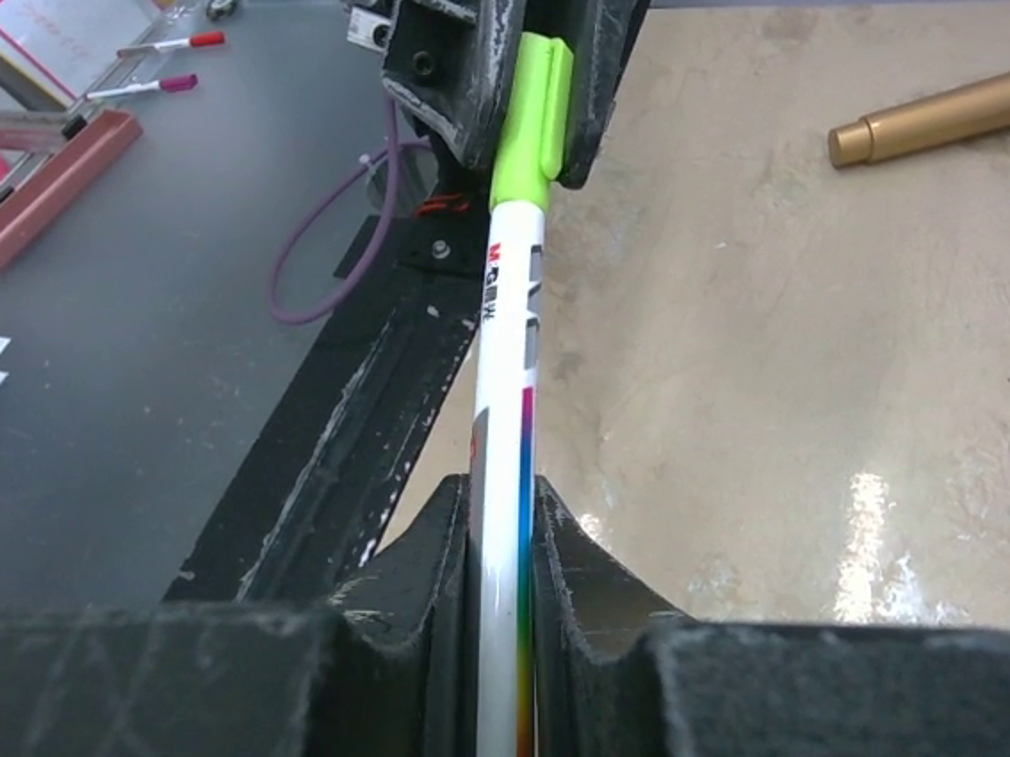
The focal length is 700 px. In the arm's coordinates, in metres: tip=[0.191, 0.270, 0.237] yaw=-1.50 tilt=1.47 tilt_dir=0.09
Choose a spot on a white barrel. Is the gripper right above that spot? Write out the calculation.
White barrel: at (505, 431)
Going straight down, the gripper lands at: (603, 702)
Error right in the image ≈ 0.010 m (as if seen from straight overhead; perspective puts the point's pixel left of the landing spot)
Error up in the image ≈ -0.012 m (as if seen from straight overhead; perspective puts the point's pixel above the landing spot)
Image right, in the arm's axes = (cos(yaw), sin(yaw)) = (cos(-1.50), sin(-1.50)) = (0.071, -0.997)
Image up, in the arm's axes = (-sin(yaw), cos(yaw)) = (0.997, 0.071)
Move = error right * image right + error up * image up = 0.010 * (0.071, -0.997) + (-0.012) * (0.997, 0.071) = (-0.011, -0.011) m
Target = tip + move = (0.191, 0.270) + (-0.011, -0.011) = (0.180, 0.259) m
Distance to move = sqrt((-0.011)^2 + (-0.011)^2) = 0.016 m
Lined up (within 0.02 m)? 0.016 < 0.02, so yes
